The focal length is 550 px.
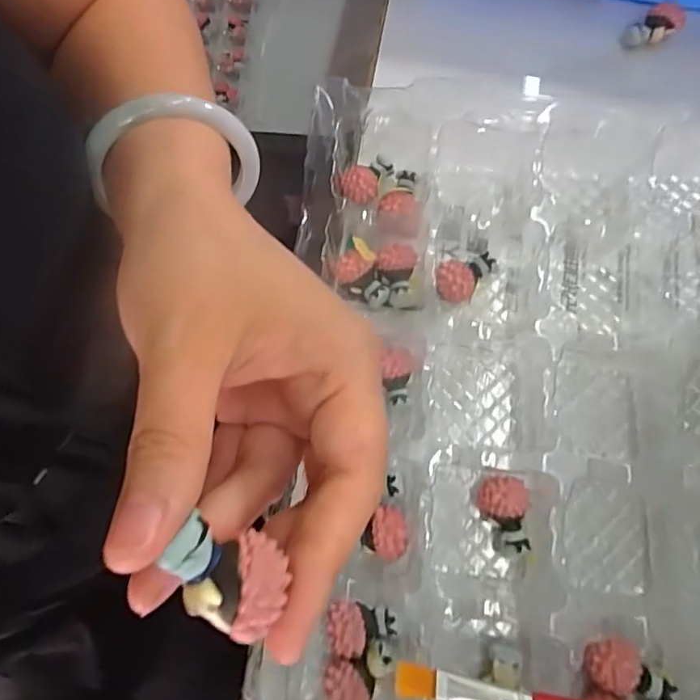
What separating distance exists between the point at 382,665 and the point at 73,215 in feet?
0.677

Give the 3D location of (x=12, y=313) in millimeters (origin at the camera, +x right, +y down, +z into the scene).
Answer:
(-125, -15, 195)

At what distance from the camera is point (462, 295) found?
260 millimetres

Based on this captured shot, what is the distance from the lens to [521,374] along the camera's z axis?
0.878 ft

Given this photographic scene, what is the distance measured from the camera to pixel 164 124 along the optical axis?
0.177 meters

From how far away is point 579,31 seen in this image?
1.003ft

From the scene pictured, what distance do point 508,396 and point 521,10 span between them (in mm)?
232

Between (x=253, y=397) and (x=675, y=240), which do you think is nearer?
(x=253, y=397)

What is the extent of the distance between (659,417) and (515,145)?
14.6 cm

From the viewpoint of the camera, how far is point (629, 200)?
0.283m

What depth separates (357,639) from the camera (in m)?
0.235

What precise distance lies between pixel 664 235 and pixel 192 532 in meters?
0.262

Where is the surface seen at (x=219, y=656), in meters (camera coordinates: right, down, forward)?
(-0.083, 0.182, 0.375)

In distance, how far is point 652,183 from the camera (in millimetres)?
283

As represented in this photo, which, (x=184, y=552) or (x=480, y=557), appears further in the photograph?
(x=480, y=557)

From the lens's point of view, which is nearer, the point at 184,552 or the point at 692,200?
the point at 184,552

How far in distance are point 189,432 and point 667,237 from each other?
25.6cm

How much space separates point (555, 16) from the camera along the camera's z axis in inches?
12.17

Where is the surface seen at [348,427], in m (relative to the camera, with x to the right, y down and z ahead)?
(-0.001, 0.017, 0.137)

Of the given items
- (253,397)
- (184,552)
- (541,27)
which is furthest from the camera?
(541,27)

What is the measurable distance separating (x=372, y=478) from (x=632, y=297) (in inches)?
7.80

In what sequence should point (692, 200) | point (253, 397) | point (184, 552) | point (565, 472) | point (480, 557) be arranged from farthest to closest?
1. point (692, 200)
2. point (480, 557)
3. point (565, 472)
4. point (253, 397)
5. point (184, 552)

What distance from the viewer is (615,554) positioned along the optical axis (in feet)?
0.837
